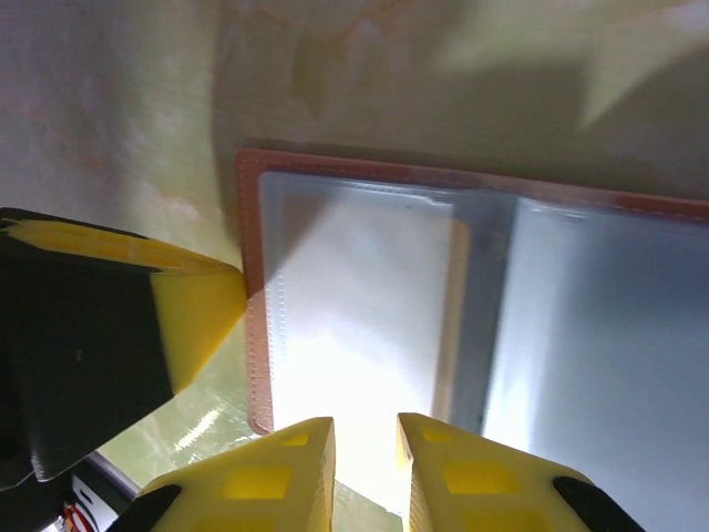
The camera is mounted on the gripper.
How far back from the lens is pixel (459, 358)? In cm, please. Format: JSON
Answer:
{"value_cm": 10.9}
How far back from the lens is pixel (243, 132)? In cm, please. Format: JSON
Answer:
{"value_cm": 13.1}
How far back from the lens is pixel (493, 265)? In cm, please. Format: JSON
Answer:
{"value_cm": 9.7}
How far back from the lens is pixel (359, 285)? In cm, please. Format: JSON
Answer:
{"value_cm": 11.9}
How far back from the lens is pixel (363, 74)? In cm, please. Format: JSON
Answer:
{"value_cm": 10.5}
